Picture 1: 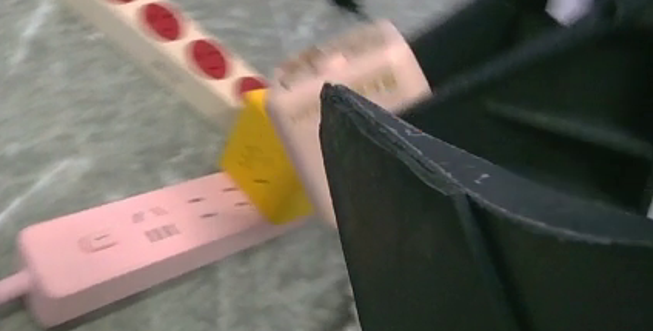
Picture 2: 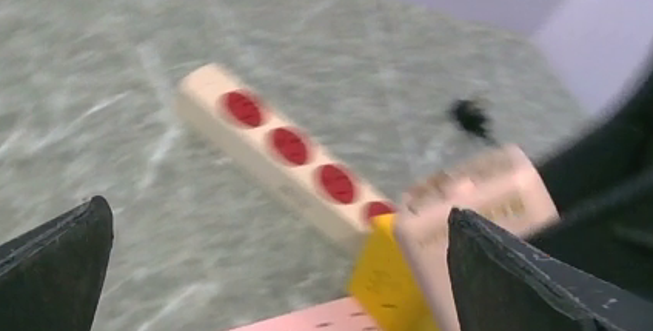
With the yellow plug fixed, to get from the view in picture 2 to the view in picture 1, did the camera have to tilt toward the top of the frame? no
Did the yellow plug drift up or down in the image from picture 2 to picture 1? up
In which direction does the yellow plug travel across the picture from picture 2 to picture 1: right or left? left
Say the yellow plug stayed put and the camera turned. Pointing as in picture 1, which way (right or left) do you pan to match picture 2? left
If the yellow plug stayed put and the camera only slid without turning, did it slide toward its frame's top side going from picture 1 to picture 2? yes
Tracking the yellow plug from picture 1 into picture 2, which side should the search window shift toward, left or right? right
